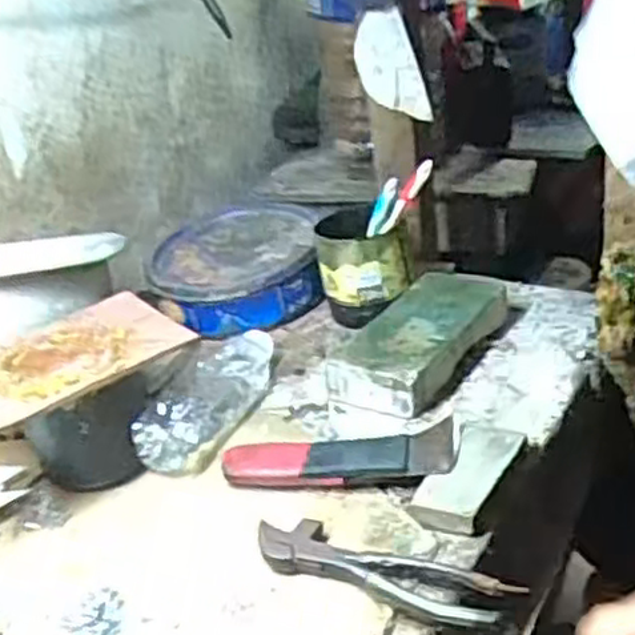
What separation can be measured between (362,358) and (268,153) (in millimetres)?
652

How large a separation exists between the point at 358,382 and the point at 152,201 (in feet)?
1.805

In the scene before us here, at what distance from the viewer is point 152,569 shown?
0.625 m

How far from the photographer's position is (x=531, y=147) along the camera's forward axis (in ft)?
4.001

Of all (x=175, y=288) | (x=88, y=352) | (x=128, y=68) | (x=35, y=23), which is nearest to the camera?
(x=88, y=352)

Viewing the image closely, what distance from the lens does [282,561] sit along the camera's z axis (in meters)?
0.593

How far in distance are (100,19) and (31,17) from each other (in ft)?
0.330

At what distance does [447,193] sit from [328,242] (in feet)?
1.114

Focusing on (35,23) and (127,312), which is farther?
(35,23)

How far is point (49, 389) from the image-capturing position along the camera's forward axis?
67.4 centimetres

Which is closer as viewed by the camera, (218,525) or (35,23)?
(218,525)

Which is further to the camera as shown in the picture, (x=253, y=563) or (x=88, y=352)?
(x=88, y=352)

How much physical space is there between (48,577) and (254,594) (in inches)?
6.15

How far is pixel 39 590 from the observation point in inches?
24.59

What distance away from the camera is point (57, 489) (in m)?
0.726

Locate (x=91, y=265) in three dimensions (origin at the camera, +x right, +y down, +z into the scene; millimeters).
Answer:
(-199, -45, 819)

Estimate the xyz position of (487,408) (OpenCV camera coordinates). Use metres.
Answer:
(0.139, 0.074, 0.730)

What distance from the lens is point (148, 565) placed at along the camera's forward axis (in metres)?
0.629

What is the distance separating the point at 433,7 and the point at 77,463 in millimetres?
703

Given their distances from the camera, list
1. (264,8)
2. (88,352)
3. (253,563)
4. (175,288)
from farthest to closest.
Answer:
(264,8)
(175,288)
(88,352)
(253,563)

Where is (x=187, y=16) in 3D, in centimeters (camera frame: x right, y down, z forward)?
(-16.6, -38.5, 120.0)

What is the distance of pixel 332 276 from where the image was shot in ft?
2.839

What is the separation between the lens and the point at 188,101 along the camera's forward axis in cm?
123.9
